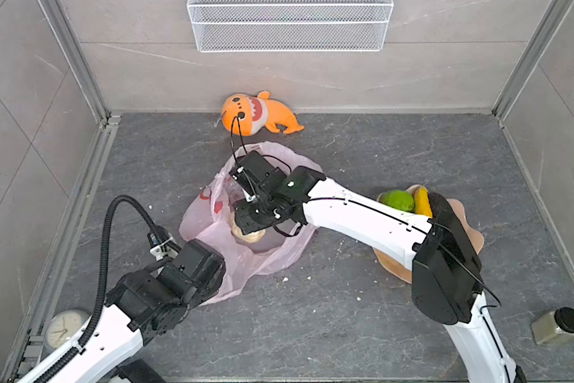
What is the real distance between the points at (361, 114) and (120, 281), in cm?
85.5
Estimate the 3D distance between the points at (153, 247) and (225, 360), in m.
0.286
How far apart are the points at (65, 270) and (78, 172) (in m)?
0.316
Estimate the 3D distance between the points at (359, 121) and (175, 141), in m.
0.532
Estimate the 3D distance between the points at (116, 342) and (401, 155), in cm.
85.6
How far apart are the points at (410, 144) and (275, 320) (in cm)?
60.3
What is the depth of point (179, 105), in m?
1.259
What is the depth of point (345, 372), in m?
0.794
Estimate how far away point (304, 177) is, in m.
0.655
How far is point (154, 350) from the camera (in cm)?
81.9
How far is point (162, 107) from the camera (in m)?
1.256
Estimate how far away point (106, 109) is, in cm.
125.1
